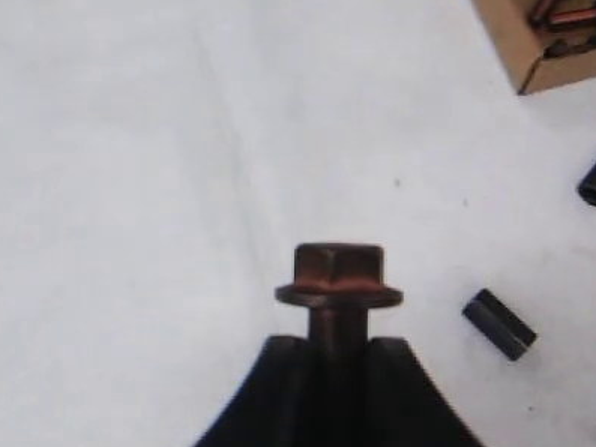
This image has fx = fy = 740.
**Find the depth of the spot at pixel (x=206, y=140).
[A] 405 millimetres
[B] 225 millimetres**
A

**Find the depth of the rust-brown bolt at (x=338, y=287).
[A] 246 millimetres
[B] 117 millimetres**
B

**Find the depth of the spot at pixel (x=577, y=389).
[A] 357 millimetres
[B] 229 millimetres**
A

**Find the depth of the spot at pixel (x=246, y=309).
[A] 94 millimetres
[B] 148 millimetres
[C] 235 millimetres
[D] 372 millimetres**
D

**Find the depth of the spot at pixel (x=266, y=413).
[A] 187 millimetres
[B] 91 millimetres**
B

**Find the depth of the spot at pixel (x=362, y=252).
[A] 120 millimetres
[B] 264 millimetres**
A

